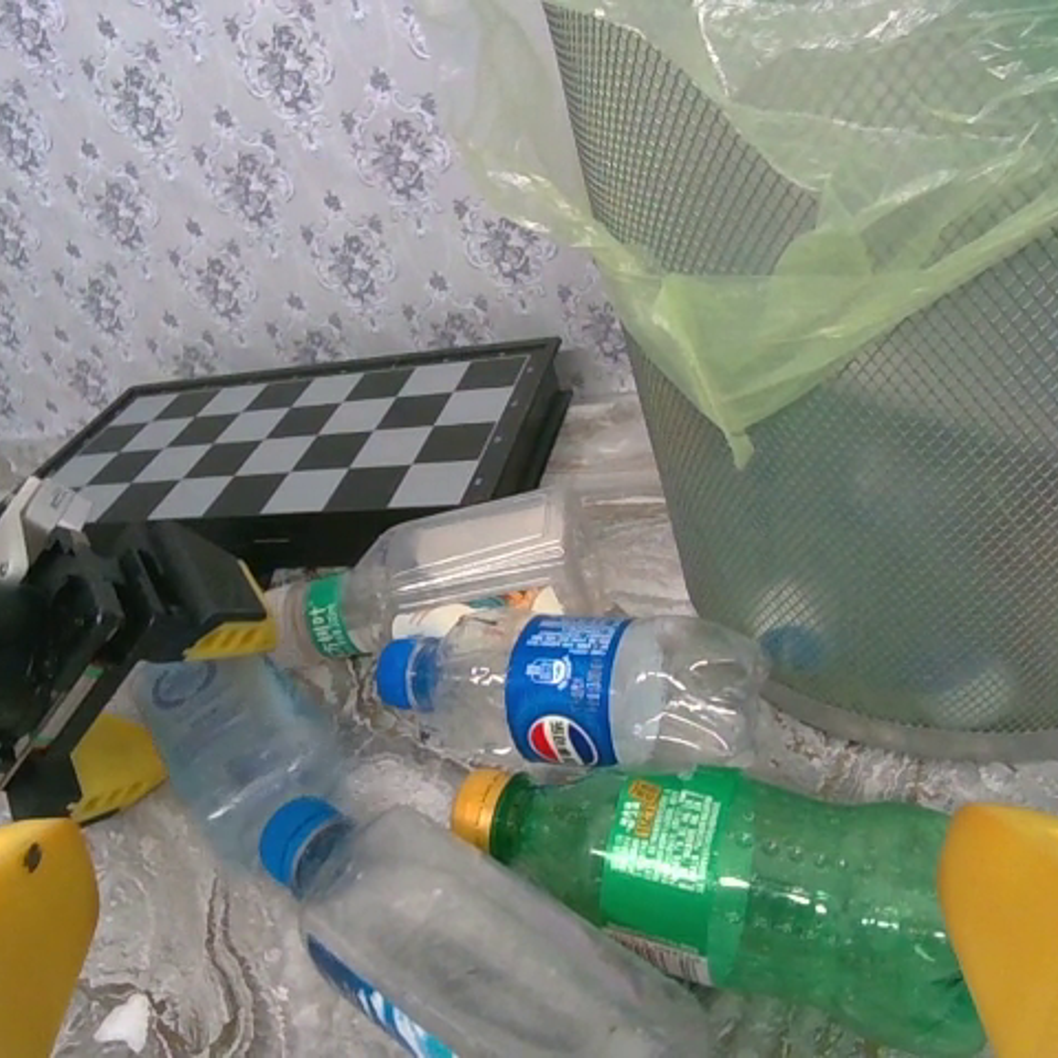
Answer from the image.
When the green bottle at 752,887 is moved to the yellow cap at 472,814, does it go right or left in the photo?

left

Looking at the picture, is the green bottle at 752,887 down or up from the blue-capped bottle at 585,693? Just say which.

down

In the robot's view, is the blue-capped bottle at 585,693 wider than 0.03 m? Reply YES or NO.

YES

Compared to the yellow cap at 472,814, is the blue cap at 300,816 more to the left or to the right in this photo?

left

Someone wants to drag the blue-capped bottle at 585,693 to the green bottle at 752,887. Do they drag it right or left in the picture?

right

